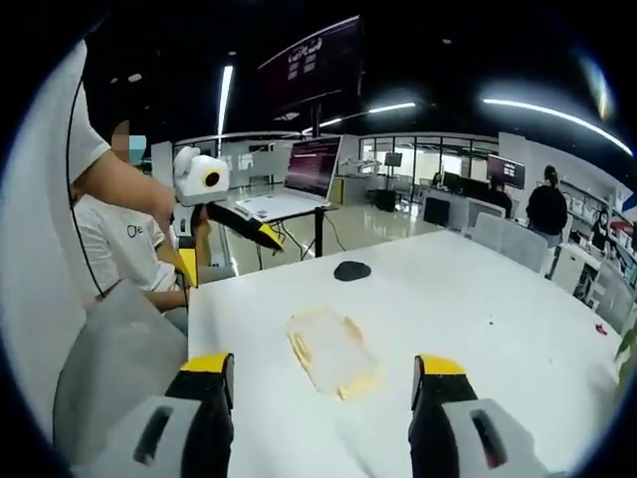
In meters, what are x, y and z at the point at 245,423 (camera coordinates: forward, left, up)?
(0.198, 0.099, -0.225)

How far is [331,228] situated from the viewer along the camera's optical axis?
3.46 m

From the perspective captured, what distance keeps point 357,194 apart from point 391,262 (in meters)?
4.60

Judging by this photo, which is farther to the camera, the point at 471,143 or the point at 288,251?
the point at 471,143

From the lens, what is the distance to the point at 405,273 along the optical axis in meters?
0.57

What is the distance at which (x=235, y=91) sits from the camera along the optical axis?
2733mm

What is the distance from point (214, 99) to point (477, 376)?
186.15 inches

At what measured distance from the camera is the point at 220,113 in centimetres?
328.7

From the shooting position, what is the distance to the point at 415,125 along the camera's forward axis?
3979mm

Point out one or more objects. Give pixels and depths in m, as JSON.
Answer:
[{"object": "table", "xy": [479, 329], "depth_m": 0.341}]

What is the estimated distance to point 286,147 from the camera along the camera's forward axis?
4.60 meters

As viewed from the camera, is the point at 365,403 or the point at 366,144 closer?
the point at 365,403

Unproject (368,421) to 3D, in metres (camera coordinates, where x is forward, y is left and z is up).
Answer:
(0.208, -0.065, -0.222)

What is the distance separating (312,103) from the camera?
0.56 m

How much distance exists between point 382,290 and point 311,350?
9.87 inches

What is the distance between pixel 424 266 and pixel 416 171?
15.257 feet

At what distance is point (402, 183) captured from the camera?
178.38 inches

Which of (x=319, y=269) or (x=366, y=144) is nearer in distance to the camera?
(x=319, y=269)
